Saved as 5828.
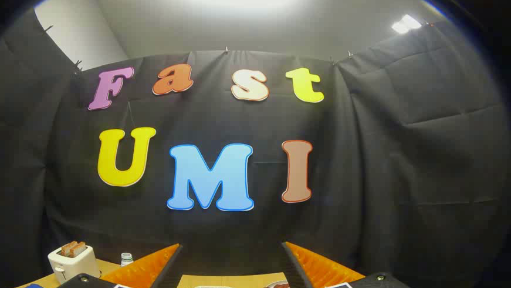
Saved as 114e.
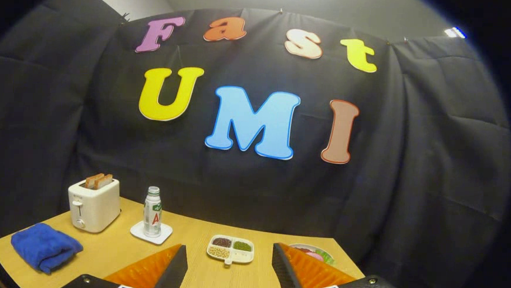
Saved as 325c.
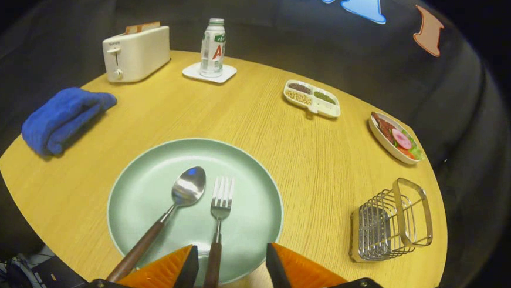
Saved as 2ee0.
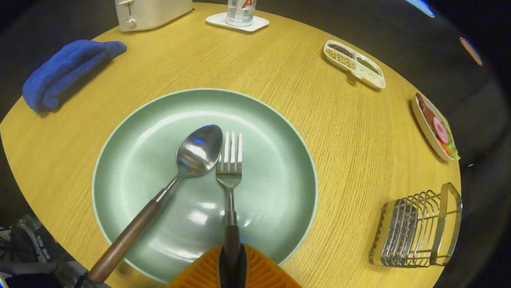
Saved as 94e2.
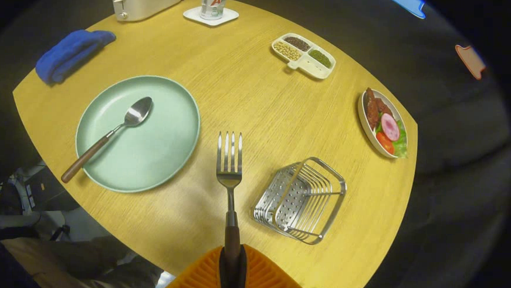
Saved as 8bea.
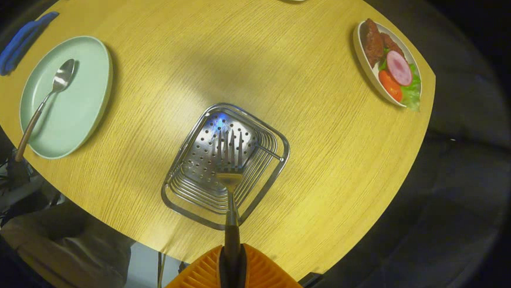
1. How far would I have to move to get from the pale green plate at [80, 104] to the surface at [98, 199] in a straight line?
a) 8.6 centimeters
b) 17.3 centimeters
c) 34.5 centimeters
b
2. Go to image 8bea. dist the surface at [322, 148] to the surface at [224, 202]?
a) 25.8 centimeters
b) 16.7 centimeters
b
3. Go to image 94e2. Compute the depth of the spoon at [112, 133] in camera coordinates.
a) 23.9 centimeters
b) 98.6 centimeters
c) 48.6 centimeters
a
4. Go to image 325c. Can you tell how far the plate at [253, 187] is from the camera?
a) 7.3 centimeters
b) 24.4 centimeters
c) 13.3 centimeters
b
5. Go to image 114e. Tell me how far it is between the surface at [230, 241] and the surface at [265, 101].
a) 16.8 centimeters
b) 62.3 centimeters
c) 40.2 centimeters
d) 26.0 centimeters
b
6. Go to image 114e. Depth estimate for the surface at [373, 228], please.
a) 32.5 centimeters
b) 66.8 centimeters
b
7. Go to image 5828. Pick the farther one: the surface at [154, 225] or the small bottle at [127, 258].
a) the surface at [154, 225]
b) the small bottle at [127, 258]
a
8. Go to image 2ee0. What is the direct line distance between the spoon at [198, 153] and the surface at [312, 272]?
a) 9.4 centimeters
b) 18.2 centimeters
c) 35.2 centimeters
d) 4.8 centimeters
b
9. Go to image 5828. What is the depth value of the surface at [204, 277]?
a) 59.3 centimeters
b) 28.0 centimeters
a
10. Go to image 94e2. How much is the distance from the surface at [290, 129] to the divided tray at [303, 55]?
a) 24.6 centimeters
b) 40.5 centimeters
a
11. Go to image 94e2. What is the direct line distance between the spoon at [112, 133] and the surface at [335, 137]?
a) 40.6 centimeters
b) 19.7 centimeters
a
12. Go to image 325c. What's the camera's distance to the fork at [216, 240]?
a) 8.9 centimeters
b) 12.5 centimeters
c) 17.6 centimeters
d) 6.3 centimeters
c
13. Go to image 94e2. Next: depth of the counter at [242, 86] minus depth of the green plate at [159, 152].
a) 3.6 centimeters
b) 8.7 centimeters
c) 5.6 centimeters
b
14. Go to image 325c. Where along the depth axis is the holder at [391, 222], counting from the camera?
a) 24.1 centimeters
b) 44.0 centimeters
a
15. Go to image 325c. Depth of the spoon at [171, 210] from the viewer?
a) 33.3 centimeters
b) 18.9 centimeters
b
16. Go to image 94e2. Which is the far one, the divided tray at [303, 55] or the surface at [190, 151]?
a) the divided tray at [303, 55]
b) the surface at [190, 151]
a
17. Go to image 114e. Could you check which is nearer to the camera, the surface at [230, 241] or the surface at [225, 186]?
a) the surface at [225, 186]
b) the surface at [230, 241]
b
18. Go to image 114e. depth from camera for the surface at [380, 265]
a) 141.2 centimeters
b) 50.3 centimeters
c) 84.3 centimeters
b
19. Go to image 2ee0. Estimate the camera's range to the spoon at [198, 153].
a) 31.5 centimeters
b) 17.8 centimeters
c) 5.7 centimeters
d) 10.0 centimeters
b
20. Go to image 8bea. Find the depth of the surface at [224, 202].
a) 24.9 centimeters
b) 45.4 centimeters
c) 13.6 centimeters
a
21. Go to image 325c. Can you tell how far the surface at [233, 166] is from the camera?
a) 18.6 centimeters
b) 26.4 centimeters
b
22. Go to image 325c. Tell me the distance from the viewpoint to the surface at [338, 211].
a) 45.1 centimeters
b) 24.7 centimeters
b
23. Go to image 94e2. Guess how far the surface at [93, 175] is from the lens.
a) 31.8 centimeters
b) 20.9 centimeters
b
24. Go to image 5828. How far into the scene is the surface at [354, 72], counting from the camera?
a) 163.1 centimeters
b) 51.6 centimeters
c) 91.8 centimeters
c
